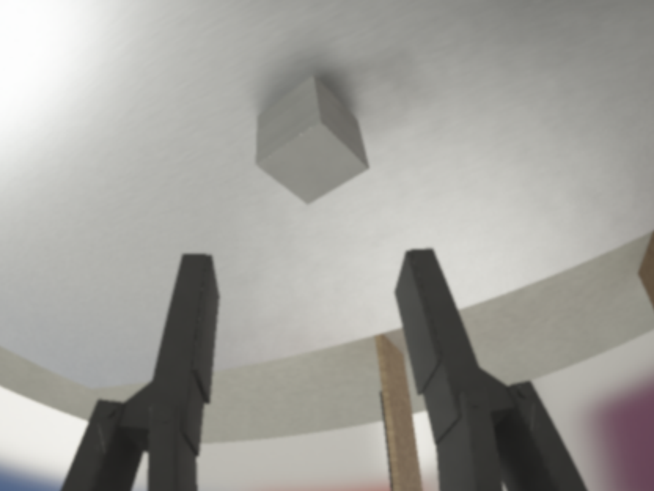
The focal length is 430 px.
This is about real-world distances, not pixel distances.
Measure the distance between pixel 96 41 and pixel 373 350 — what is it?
2.597 meters

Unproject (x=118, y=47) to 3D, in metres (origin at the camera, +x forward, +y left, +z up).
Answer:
(0.212, 0.122, 0.114)

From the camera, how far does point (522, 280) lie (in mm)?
494

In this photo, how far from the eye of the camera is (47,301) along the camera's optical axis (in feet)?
1.473

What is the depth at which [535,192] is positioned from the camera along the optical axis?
1.179ft

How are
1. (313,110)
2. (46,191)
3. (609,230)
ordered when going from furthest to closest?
(609,230) → (46,191) → (313,110)

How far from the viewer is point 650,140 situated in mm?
318

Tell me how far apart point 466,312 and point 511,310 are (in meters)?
0.337

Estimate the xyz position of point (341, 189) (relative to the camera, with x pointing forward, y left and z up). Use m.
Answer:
(0.332, -0.012, 0.043)

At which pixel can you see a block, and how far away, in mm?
[310, 142], 229 mm

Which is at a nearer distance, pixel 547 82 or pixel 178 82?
pixel 178 82

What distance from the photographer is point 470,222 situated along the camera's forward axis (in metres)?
0.384

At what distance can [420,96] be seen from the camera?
266mm

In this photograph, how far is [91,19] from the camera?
19.4 centimetres

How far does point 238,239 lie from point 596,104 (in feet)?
1.058

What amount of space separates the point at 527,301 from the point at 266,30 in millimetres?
2505

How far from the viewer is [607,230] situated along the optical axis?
430mm

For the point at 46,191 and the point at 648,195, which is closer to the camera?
the point at 46,191
